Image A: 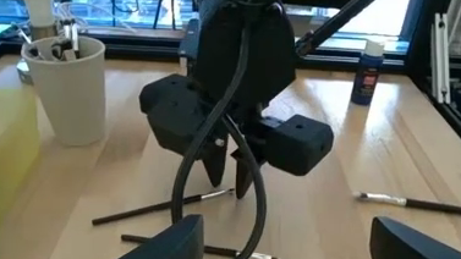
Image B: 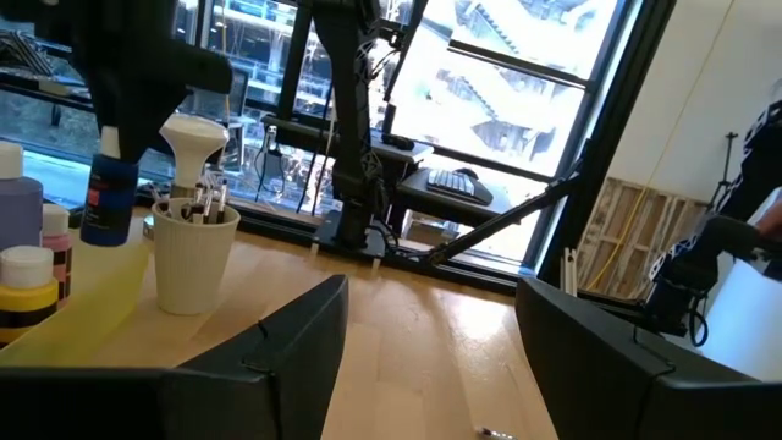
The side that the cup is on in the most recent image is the left.
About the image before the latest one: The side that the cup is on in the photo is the left.
